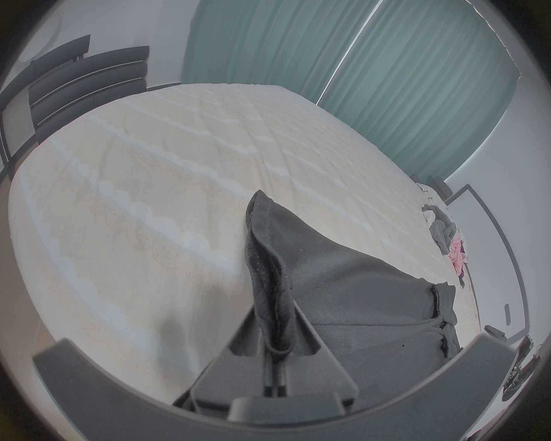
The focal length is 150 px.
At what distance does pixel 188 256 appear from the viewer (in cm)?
10.1

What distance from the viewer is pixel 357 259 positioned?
0.16m

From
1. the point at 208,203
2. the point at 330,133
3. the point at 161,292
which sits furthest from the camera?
the point at 330,133

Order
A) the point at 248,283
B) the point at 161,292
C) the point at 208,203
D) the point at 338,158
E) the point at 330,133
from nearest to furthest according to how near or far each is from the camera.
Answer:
1. the point at 161,292
2. the point at 248,283
3. the point at 208,203
4. the point at 338,158
5. the point at 330,133

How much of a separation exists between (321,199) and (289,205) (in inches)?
2.50

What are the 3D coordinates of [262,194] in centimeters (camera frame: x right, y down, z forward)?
(-1.4, -2.8, 15.9)

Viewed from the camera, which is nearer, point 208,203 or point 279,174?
point 208,203

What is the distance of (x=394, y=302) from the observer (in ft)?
0.47

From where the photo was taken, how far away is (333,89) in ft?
3.45

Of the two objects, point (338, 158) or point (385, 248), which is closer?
point (385, 248)

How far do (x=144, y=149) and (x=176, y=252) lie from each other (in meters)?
0.14

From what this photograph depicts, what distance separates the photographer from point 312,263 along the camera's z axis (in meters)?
0.13

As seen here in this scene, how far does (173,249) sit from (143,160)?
117 mm

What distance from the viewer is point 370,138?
49.76 inches

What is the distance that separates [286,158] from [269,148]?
0.107 feet

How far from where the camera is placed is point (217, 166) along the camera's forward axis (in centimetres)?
16.6

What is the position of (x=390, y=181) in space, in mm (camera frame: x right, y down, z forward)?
(471, -162, 520)

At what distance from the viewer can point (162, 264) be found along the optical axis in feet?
0.29

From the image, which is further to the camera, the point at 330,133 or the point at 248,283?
the point at 330,133

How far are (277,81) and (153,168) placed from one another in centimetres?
167.9

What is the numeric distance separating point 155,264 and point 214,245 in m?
0.05

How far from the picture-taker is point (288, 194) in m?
0.19

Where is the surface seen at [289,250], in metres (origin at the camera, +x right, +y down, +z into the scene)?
(0.013, 0.026, 0.131)
